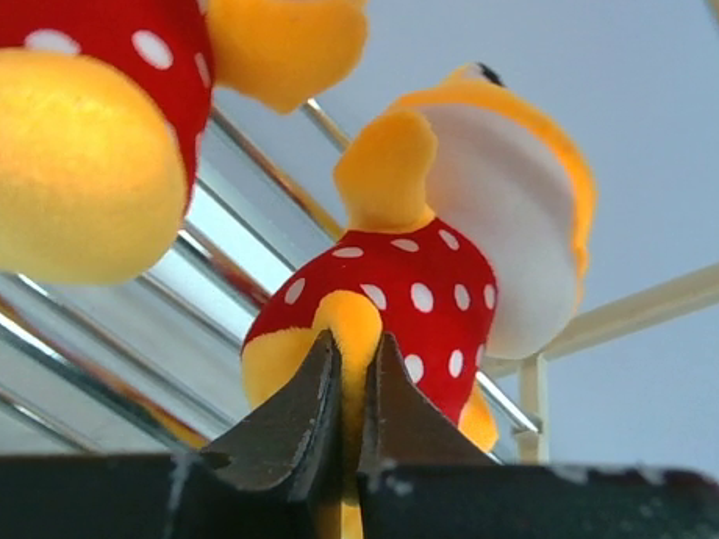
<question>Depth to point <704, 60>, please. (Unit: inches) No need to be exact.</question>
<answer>~15 in</answer>
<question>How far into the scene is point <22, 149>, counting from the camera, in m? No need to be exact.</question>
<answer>~0.08 m</answer>
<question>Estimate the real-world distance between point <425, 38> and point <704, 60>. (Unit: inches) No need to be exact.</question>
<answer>~7 in</answer>
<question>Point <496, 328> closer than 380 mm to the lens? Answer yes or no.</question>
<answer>yes</answer>
